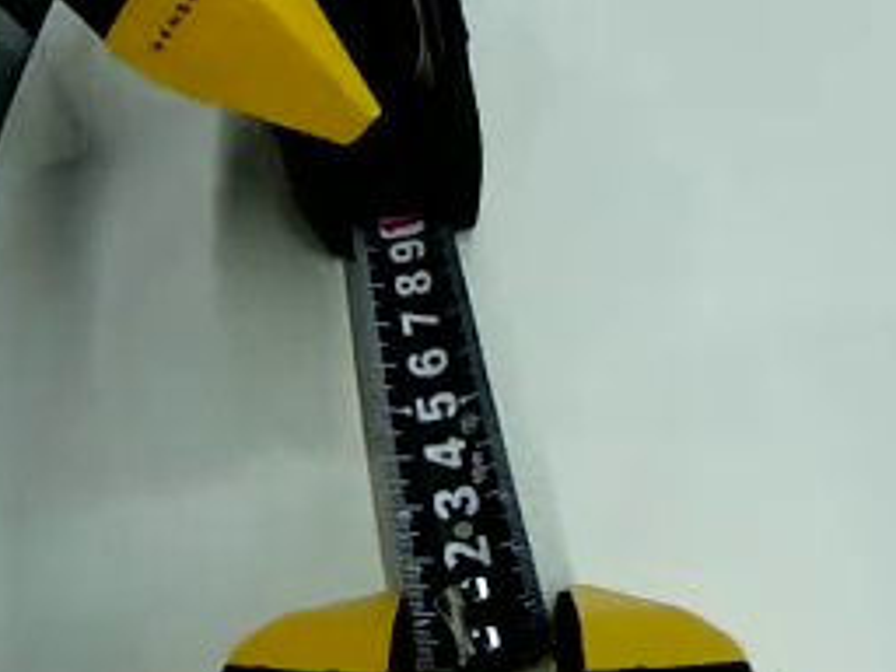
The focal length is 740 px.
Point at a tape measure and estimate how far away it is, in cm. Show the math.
Location: (453, 519)
Edges: (371, 464), (497, 434)
Span in pixels = √((497 - 371)² + (464 - 434)²) = 130 px
Actual span ≈ 2.4 cm
Distance from the camera = focal length × actual span / span in pixels = 740 × 2.4 / 130 = 13.7 cm
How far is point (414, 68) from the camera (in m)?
0.146
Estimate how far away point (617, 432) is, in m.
0.147
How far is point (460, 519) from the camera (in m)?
0.125
